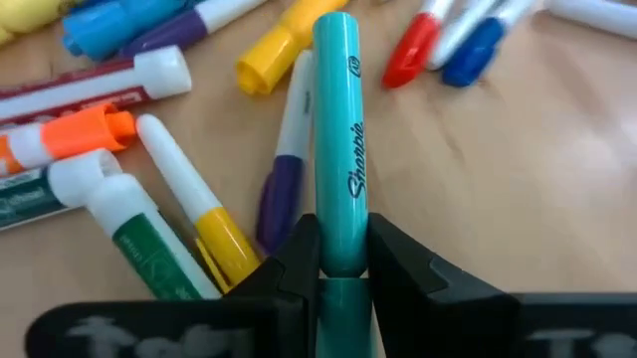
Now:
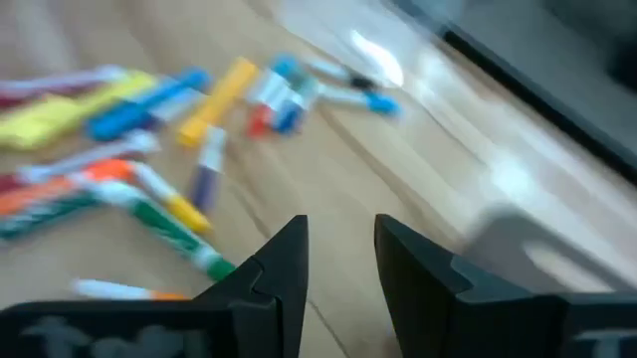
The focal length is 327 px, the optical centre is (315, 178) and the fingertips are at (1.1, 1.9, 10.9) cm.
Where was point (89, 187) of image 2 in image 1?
[48, 170]
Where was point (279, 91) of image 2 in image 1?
out of view
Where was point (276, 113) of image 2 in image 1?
[443, 34]
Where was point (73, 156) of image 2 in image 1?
[21, 93]
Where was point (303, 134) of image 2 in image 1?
[491, 83]
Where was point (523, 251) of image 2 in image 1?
out of view
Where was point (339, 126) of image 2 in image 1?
[571, 68]
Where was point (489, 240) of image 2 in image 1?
out of view
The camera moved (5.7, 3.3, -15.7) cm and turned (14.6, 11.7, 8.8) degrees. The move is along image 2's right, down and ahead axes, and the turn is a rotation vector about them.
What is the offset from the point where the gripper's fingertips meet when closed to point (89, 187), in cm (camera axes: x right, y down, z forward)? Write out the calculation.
In image 1: (48, 170)
Lens distortion: small
Corrected for the turn = (48, 170) rotated by (-14.6, -11.7, -8.8) degrees = (-97, 323)
Shift in x = -97 - 89 = -186 px
Pixels from centre = -97 - 315 = -412 px
Depth = (focal length * move right - pixels from centre * move ahead) / shift = (327 * 5.7 - (-412) * (-15.7)) / (-186) = (1863.9 - 6468.4) / (-186) = -4604.5 / (-186) = 24.8 cm
Right of the camera: about -17.5 cm
Down from the camera: about 0.7 cm
From the fingertips = (right, down, depth) - fingertips = (-17.5, 0.7, 24.8) - (1.1, 1.9, 10.9) = (-18.6, -1.2, 13.9) cm
Between the fingers? no
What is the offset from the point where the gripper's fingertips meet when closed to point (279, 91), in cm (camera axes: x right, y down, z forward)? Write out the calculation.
In image 1: out of view, so can't triangulate
Depth: about 33.9 cm
Right of the camera = (x - centre x) * depth / focal length = (279 - 315) * 33.9 / 327 = -3.7 cm
Down from the camera = (y - centre y) * depth / focal length = (91 - 178) * 33.9 / 327 = -9.0 cm
From the fingertips = (right, down, depth) - fingertips = (-3.7, -9.0, 33.9) - (1.1, 1.9, 10.9) = (-4.8, -10.9, 23.0) cm
Between the fingers? no
